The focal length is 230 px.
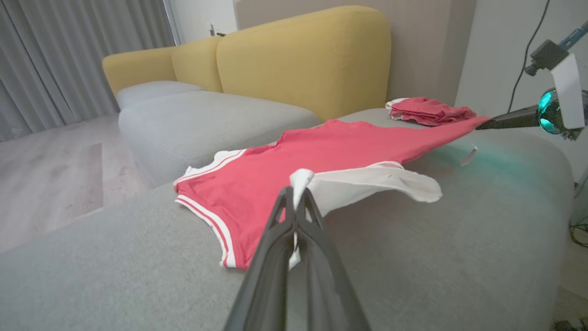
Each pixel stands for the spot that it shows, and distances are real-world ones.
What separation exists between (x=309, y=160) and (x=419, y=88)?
761 millimetres

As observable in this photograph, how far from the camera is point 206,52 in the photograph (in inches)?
61.94

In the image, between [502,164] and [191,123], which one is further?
[191,123]

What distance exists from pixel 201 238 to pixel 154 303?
7.7 centimetres

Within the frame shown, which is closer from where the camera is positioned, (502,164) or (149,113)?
(502,164)

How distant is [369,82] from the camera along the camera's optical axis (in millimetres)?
856

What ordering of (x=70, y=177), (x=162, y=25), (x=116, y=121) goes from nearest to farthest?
(x=70, y=177) < (x=116, y=121) < (x=162, y=25)

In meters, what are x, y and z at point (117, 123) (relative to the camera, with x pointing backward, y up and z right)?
(-2.360, 0.555, -1.900)

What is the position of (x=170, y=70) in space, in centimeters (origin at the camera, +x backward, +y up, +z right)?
(-236.6, 112.5, -132.3)

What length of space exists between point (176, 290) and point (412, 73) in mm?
1023

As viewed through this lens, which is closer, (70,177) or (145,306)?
(145,306)

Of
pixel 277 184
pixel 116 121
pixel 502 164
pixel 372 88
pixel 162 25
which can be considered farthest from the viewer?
pixel 162 25

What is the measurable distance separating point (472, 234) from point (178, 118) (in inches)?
35.72

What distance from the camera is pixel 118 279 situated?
0.717ft

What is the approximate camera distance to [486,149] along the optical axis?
0.407 m

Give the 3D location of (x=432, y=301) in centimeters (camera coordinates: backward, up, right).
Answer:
(-18.8, -10.9, 11.9)

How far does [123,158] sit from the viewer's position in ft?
4.890

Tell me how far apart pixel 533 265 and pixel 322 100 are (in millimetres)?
773

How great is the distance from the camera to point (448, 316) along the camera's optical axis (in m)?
0.178

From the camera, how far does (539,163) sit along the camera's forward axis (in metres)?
0.366

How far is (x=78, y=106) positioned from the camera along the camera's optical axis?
8.594ft

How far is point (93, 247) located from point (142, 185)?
3.435 feet

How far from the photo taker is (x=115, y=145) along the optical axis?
1.756m
